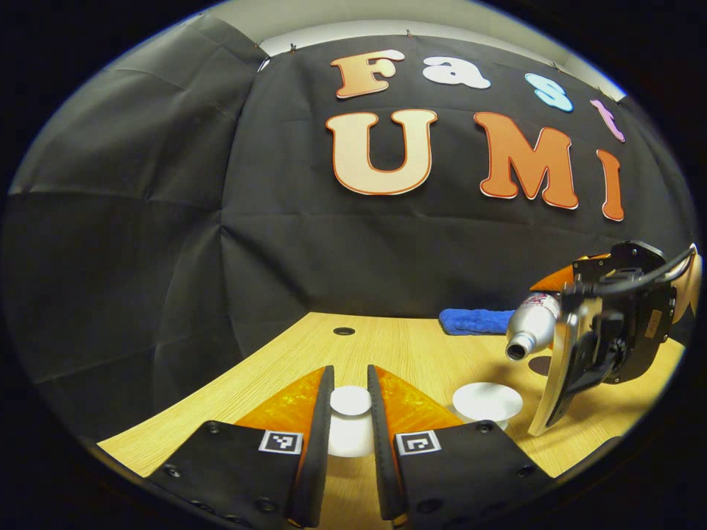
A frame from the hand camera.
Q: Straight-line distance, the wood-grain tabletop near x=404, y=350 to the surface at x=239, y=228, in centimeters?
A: Around 58.3 cm.
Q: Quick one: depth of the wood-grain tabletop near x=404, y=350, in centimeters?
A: Around 48.3 cm.
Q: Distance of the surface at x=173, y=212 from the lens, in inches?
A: Around 17.1 in.
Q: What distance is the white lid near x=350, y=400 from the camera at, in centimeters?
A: Around 10.2 cm.
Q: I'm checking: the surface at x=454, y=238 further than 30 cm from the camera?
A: Yep.
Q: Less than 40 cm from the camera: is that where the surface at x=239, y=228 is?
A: Nope.
